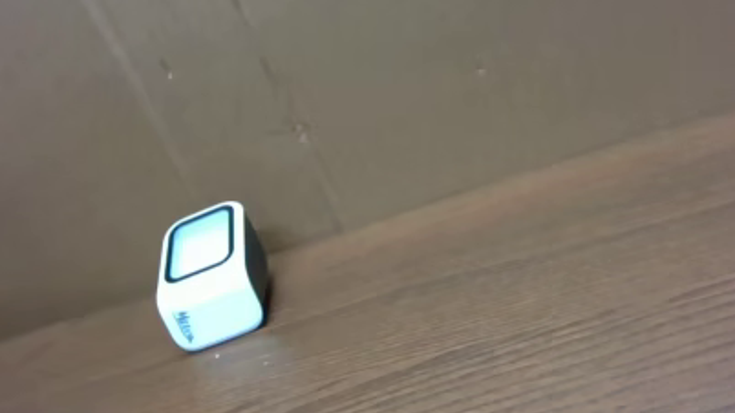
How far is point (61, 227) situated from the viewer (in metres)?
0.71

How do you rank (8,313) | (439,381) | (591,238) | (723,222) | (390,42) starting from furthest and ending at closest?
(8,313), (390,42), (591,238), (723,222), (439,381)

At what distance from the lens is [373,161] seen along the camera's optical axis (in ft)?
2.04

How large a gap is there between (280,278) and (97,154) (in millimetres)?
251

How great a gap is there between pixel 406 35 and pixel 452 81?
61 millimetres

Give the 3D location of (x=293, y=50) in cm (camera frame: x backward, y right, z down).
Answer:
(-58.2, -7.1, -15.1)

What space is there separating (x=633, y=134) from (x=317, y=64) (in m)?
0.31

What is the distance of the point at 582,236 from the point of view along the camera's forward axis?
0.47 meters

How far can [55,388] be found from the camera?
1.940ft

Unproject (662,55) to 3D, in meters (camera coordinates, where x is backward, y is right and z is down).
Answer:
(-0.540, 0.268, -0.137)

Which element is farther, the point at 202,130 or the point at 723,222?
the point at 202,130

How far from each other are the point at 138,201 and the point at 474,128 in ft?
1.27

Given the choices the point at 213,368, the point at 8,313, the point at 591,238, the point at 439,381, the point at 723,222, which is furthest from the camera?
the point at 8,313

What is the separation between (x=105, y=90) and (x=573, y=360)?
529 millimetres

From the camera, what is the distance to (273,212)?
66.3 centimetres

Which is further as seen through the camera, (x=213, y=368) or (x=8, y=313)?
(x=8, y=313)

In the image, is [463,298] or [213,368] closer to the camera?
[463,298]

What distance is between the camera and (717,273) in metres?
0.37

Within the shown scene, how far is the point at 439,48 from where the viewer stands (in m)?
0.56

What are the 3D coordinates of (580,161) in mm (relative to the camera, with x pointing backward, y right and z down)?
(-579, 208, -43)

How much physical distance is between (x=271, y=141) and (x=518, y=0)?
27.7 centimetres

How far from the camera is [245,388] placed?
458 millimetres

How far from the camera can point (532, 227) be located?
0.51 m
